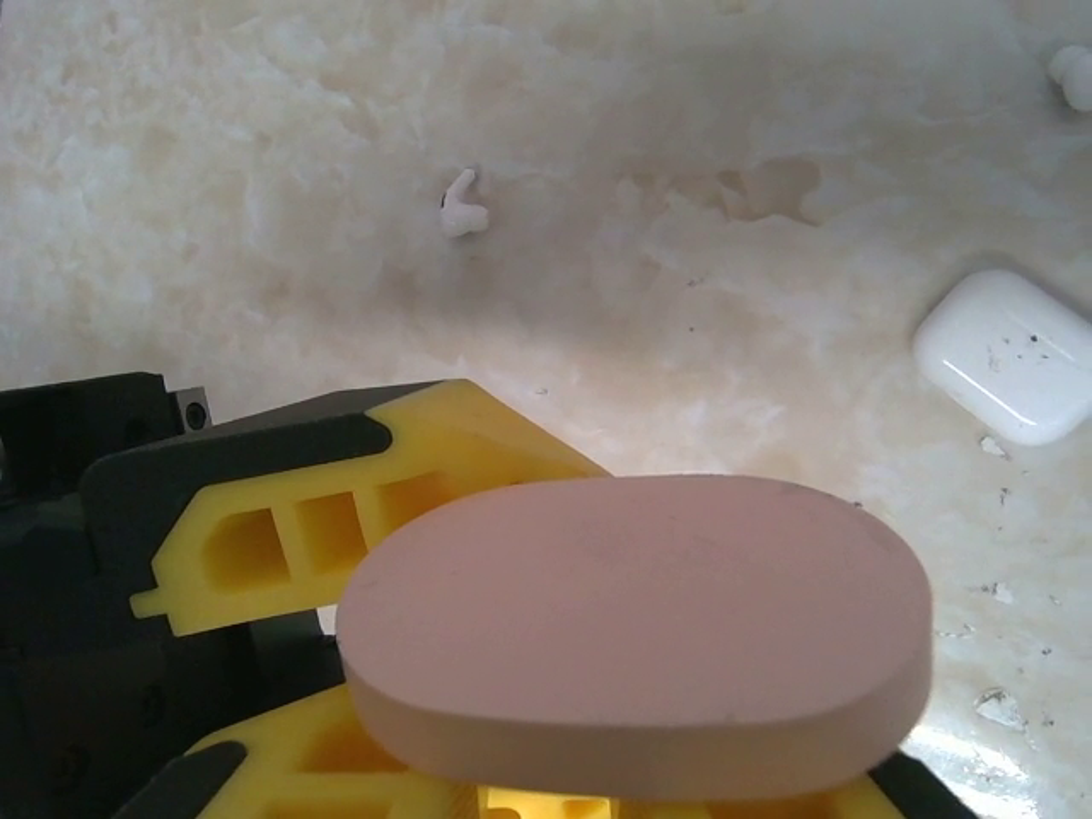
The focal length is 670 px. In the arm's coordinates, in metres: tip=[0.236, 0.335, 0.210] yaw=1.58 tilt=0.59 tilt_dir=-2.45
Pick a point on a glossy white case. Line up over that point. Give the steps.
Glossy white case: at (1010, 354)
Where the gripper would land: (733, 498)
Error right in the picture ≈ 0.094 m
Error up in the picture ≈ 0.055 m
Picture right, in the arm's axes = (cos(yaw), sin(yaw)) = (cos(1.58), sin(1.58)) = (-0.009, 1.000)
Picture up, in the arm's axes = (-sin(yaw), cos(yaw)) = (-1.000, -0.009)
Move = error right × picture right + error up × picture up = 0.094 × (-0.009, 1.000) + 0.055 × (-1.000, -0.009) = (-0.056, 0.094) m
New position = tip + move = (0.236, 0.335) + (-0.056, 0.094) = (0.180, 0.429) m
Length of the move = √((-0.056)² + 0.094²) = 0.109 m
Already lined up (within 0.02 m)? 0.109 ≥ 0.02, so no
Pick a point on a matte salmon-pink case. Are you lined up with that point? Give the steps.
Matte salmon-pink case: at (640, 633)
Where the gripper would land: (733, 498)
Error right in the picture ≈ 0.020 m, after correcting for the viewing angle (in raw pixels, the point is left of the landing spot)
Error up in the picture ≈ 0.016 m, after correcting for the viewing angle (in raw pixels, the point is below the landing spot)
Picture right, in the arm's axes = (cos(yaw), sin(yaw)) = (cos(1.58), sin(1.58)) = (-0.009, 1.000)
Picture up, in the arm's axes = (-sin(yaw), cos(yaw)) = (-1.000, -0.009)
Move = error right × picture right + error up × picture up = 0.020 × (-0.009, 1.000) + 0.016 × (-1.000, -0.009) = (-0.016, 0.020) m
New position = tip + move = (0.236, 0.335) + (-0.016, 0.020) = (0.220, 0.355) m
Length of the move = √((-0.016)² + 0.020²) = 0.026 m
Lined up (within 0.02 m)? 0.026 ≥ 0.02, so no
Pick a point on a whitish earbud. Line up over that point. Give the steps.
Whitish earbud: at (463, 203)
Where the gripper would land: (733, 498)
Error right in the picture ≈ -0.121 m
Error up in the picture ≈ 0.133 m
Picture right, in the arm's axes = (cos(yaw), sin(yaw)) = (cos(1.58), sin(1.58)) = (-0.009, 1.000)
Picture up, in the arm's axes = (-sin(yaw), cos(yaw)) = (-1.000, -0.009)
Move = error right × picture right + error up × picture up = -0.121 × (-0.009, 1.000) + 0.133 × (-1.000, -0.009) = (-0.132, -0.122) m
New position = tip + move = (0.236, 0.335) + (-0.132, -0.122) = (0.104, 0.213) m
Length of the move = √((-0.132)² + (-0.122)²) = 0.180 m
Already lined up (within 0.02 m)? 0.180 ≥ 0.02, so no
